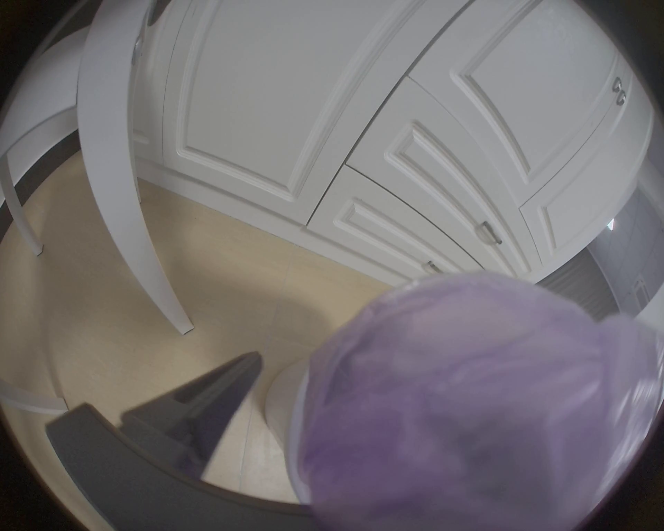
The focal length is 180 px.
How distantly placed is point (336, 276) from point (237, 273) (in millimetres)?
264

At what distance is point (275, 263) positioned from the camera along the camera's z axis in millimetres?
435

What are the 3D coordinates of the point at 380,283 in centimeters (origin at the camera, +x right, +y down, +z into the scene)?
(16.3, 5.9, 58.5)

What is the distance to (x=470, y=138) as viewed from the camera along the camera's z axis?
0.734ft

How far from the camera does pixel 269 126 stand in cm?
25.7

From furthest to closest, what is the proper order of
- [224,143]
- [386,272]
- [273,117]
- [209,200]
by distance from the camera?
[386,272] > [209,200] > [224,143] > [273,117]

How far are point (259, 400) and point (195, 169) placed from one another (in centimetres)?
50.0

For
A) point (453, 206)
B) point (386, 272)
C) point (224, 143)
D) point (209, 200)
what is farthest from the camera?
point (386, 272)

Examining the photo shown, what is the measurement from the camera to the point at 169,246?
0.313 metres

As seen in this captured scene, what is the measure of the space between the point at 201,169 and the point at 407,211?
47.4 cm

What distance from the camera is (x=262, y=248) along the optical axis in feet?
1.432

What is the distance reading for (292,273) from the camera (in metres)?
0.444

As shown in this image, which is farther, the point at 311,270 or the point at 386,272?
the point at 386,272

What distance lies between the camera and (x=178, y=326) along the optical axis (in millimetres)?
223

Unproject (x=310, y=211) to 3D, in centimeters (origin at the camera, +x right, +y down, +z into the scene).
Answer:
(-4.9, -12.5, 39.9)

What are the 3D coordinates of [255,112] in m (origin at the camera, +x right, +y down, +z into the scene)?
(-0.131, -0.267, 0.235)

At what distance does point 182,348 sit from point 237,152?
38.1 centimetres

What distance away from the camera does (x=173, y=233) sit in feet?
1.084

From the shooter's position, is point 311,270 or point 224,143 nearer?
point 224,143

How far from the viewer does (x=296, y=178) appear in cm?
33.7

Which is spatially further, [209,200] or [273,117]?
[209,200]

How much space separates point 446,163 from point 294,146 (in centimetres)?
28.6

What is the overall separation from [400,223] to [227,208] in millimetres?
433
